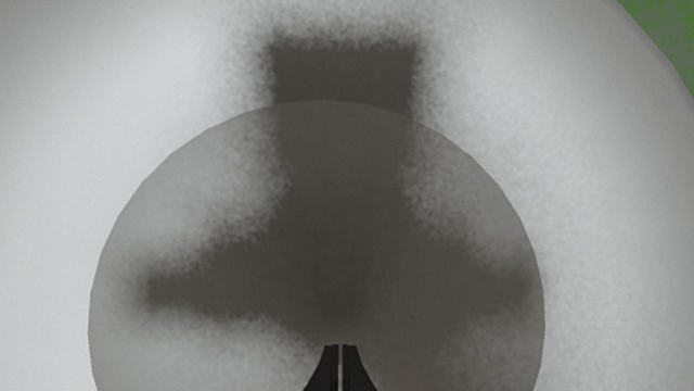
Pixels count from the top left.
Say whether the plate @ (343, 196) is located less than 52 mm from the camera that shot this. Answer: no
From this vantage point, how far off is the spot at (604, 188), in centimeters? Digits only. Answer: 11.2
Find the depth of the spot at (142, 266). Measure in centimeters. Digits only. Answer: 11.3
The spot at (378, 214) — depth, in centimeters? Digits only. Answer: 11.6
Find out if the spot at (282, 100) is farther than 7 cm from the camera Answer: yes
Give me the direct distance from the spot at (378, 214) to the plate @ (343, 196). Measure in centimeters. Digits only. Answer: 1.3
